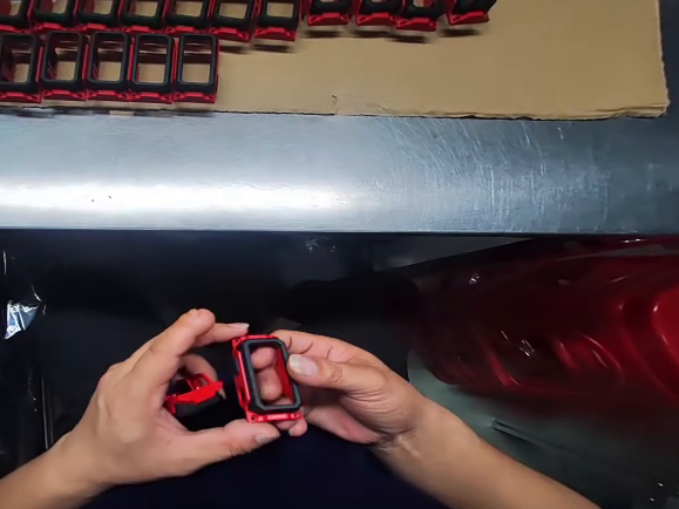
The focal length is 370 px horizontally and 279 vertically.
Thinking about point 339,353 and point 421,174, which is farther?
point 421,174

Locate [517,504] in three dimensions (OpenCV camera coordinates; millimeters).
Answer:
(108, 207, 258)

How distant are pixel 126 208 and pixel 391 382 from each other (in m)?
0.236

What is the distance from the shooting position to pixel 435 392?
4.030 ft

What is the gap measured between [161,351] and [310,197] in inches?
7.71

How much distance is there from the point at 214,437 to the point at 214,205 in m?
0.208

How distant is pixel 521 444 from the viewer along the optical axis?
1336mm

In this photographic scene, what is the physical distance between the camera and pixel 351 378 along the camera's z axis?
0.211 meters

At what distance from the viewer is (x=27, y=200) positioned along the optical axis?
0.224 m

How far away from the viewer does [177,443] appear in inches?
6.40

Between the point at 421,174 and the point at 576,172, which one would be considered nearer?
the point at 421,174

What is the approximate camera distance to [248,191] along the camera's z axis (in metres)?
0.288

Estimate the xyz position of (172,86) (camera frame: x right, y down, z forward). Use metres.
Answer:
(-0.116, -0.159, 0.262)

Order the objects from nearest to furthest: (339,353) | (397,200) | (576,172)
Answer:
(339,353)
(397,200)
(576,172)

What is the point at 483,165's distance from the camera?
1.187 feet

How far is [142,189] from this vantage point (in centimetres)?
25.8

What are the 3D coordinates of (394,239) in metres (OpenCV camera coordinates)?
(0.130, -0.047, 1.103)

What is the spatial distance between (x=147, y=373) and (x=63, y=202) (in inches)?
7.29

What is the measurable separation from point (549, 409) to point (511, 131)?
1.306 meters

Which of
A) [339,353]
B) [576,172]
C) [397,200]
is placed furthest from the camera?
[576,172]

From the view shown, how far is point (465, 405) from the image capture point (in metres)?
1.271

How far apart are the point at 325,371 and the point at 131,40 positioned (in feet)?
1.043
